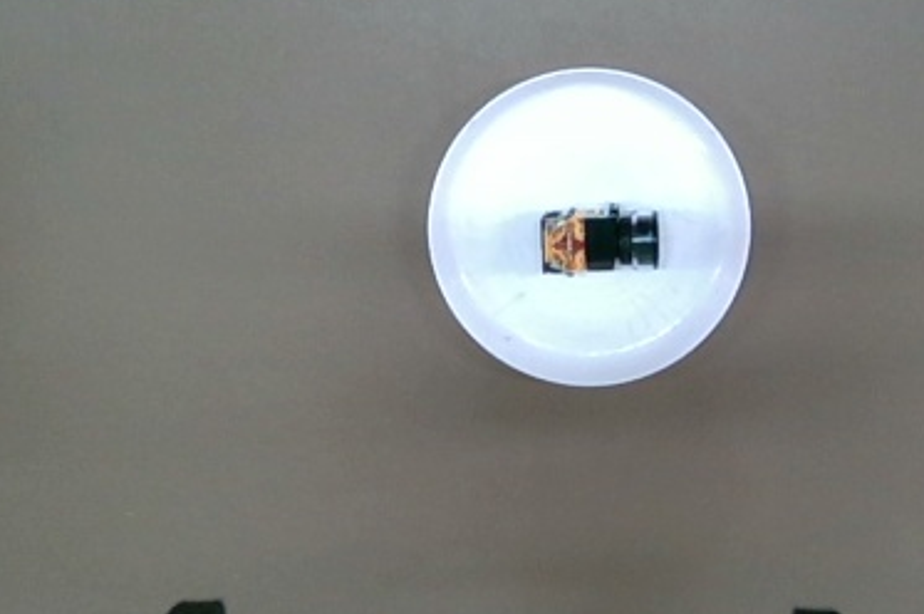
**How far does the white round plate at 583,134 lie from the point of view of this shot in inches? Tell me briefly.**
Roughly 22.0 inches.

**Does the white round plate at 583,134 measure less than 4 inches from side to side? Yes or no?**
no

